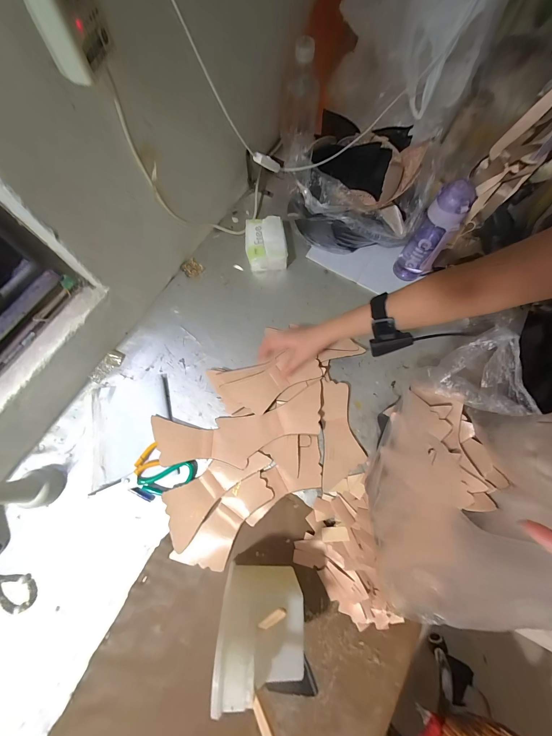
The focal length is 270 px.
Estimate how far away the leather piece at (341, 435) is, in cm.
56.8
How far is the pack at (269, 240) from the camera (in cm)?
67.4
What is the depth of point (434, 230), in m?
0.557
